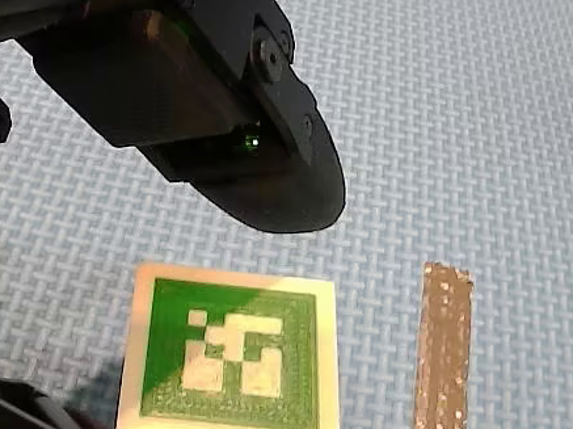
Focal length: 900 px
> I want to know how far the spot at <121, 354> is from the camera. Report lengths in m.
0.169 metres
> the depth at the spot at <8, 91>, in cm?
21.8 centimetres
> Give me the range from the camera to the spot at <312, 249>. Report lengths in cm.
19.7 centimetres
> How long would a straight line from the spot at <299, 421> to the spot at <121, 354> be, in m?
0.053 metres
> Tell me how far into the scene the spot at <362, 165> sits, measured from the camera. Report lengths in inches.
8.6 inches
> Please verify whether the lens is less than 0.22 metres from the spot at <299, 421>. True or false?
True
